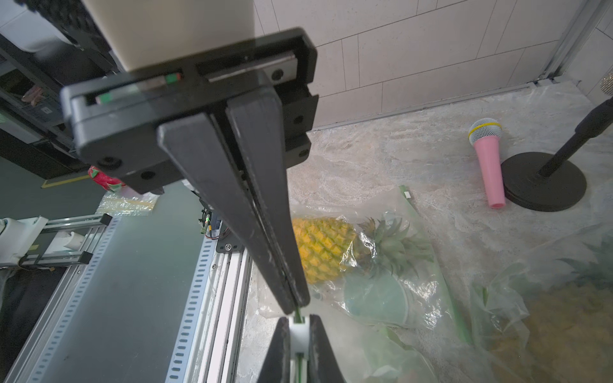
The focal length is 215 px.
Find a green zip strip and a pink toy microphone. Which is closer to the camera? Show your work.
Green zip strip: at (297, 311), depth: about 9.1 cm
Pink toy microphone: at (487, 162), depth: about 40.9 cm
Comparison: 9.1 < 40.9
Closer: green zip strip
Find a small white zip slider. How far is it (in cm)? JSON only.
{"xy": [299, 335], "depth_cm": 8.2}
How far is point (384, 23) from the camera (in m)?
0.491
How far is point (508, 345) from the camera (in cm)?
23.4
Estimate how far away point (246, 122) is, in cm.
8.6
